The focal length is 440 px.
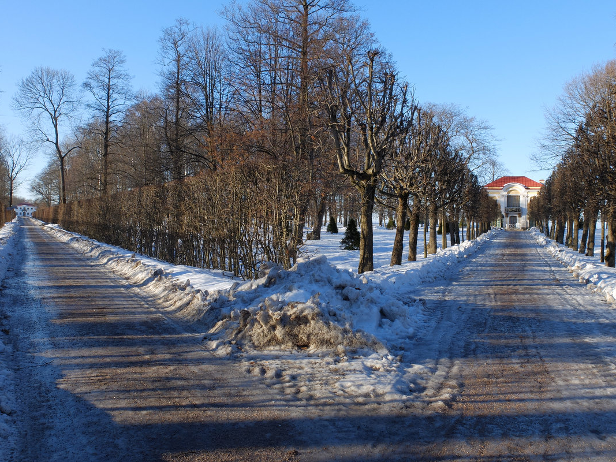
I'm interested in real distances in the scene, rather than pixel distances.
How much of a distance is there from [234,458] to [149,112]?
1449 inches

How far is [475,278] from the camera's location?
47.0 ft

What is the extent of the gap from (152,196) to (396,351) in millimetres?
15257

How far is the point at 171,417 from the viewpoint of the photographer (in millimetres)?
3985

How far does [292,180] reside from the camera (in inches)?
436

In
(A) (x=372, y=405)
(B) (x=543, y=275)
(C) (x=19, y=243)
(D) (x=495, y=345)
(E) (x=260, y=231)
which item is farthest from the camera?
(C) (x=19, y=243)

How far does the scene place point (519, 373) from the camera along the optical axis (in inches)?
202

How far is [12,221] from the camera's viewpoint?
67230 millimetres

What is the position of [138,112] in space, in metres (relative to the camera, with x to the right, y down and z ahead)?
(-17.66, -12.30, 46.39)

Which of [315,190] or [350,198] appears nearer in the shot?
[315,190]

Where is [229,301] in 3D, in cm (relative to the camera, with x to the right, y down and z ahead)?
(-133, 120, 751)

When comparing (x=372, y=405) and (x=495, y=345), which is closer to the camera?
(x=372, y=405)

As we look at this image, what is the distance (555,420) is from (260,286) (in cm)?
489

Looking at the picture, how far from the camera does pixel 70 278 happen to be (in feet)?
42.3

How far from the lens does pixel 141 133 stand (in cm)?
4141

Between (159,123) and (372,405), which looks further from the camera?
(159,123)

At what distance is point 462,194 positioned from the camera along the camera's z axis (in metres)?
26.9

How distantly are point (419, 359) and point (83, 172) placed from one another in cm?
5483

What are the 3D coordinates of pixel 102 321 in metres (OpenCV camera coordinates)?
(-3.51, 1.54, 7.62)

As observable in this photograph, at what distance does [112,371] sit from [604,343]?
6.82 metres

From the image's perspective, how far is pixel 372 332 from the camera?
6.41 meters

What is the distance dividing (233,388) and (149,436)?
3.74 feet

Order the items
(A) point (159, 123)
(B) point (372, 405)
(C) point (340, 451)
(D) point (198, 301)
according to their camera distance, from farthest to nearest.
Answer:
(A) point (159, 123) → (D) point (198, 301) → (B) point (372, 405) → (C) point (340, 451)
